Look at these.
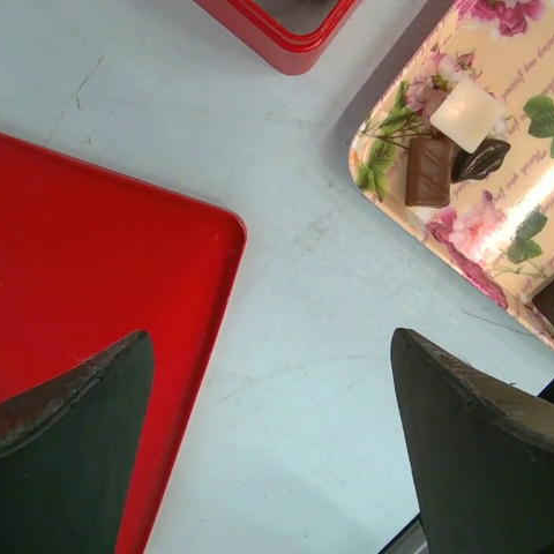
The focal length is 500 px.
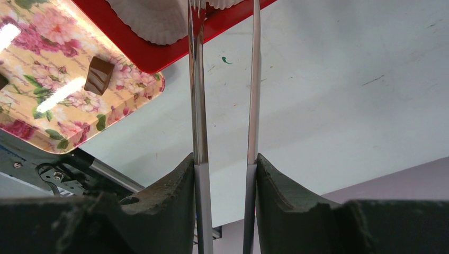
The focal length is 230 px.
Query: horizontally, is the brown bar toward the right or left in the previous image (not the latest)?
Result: Right
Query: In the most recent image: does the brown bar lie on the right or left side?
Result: Left
